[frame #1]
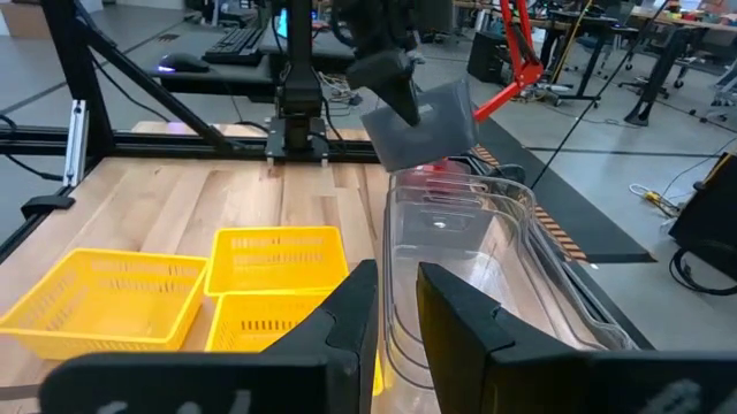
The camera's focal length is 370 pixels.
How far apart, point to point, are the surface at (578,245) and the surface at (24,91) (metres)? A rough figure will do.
About 4.3 m

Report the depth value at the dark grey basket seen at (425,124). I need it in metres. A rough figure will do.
About 0.5 m

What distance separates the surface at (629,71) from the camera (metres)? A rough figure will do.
About 4.9 m

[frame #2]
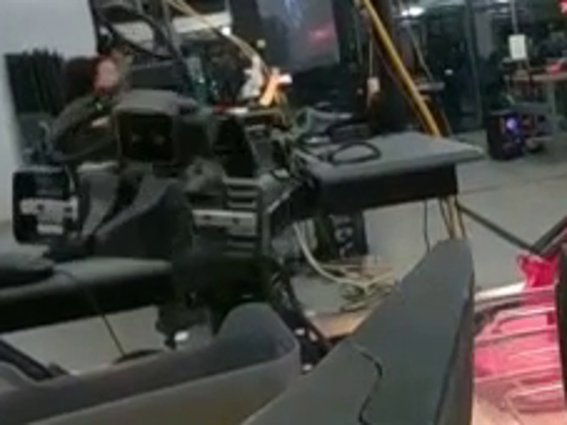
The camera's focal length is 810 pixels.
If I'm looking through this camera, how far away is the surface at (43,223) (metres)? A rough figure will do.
About 0.6 m

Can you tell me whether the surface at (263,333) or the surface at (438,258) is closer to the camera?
The surface at (438,258)

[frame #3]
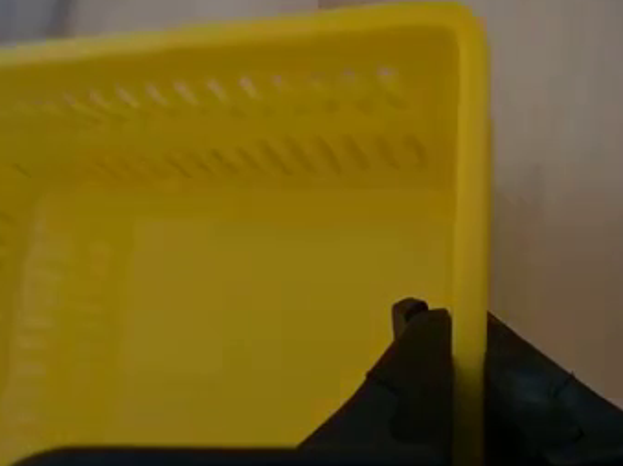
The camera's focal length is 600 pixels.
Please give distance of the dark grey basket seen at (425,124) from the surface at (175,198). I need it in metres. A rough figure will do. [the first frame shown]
About 0.4 m

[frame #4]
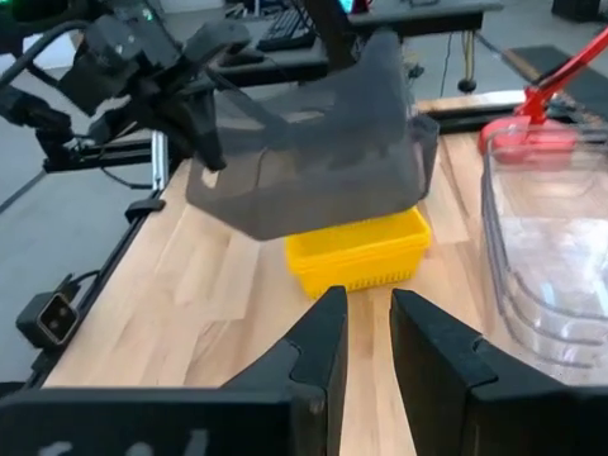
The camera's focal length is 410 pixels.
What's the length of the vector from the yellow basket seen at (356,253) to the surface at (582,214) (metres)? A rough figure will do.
About 0.3 m

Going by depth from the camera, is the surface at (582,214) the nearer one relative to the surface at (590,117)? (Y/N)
Y

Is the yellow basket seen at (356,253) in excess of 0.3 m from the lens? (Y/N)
Y

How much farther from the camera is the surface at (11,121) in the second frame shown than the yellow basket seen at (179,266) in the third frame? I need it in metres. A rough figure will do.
5.5 m

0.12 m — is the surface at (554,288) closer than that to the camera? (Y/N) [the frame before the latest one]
N

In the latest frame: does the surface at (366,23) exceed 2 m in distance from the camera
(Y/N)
N

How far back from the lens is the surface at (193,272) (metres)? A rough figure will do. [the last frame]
About 0.5 m

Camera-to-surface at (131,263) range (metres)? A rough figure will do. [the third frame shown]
About 0.2 m

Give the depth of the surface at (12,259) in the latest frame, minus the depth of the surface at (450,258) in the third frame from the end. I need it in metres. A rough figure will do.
1.8 m

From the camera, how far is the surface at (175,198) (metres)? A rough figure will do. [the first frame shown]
About 0.6 m

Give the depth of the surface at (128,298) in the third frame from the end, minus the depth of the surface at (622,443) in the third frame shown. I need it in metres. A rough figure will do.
1.1 m

